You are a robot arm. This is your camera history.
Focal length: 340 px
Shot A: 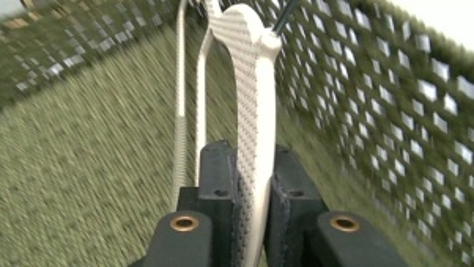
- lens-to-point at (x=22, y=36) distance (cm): 25
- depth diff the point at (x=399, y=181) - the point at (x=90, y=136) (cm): -6
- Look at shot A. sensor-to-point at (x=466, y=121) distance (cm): 14
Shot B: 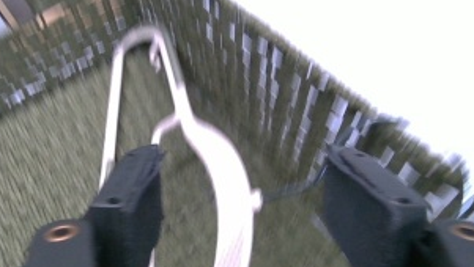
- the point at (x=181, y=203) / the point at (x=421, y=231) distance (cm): 18
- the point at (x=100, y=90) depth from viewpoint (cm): 30
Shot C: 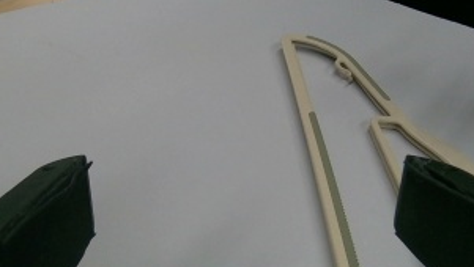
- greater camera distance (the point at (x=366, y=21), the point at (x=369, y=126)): point at (x=366, y=21)
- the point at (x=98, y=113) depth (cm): 27
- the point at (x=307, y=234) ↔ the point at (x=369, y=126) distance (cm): 13
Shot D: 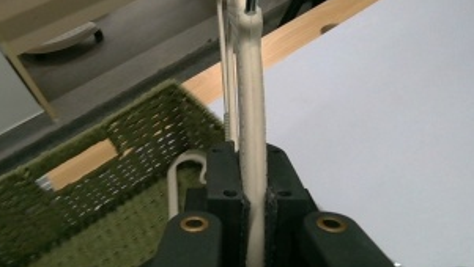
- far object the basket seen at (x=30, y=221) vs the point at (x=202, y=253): basket seen at (x=30, y=221)
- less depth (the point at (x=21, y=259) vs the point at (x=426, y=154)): point at (x=21, y=259)
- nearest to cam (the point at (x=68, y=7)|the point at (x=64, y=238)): point at (x=64, y=238)
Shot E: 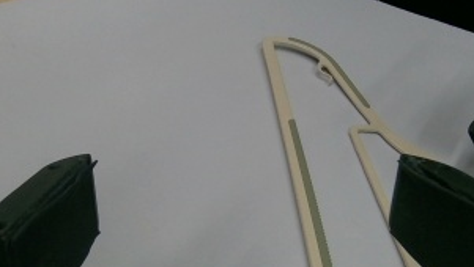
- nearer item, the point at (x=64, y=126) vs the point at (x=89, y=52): point at (x=64, y=126)
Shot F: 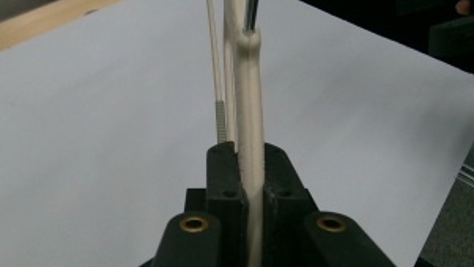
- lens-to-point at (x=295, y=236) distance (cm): 8
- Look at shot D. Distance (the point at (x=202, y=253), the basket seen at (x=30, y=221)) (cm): 35
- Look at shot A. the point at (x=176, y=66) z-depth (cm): 29
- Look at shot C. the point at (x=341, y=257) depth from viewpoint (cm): 20
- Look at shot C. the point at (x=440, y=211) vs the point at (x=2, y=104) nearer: point at (x=440, y=211)
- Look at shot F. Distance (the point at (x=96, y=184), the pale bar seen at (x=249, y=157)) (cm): 25
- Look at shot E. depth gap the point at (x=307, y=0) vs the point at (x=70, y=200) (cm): 41
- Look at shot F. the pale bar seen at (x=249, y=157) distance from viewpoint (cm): 9
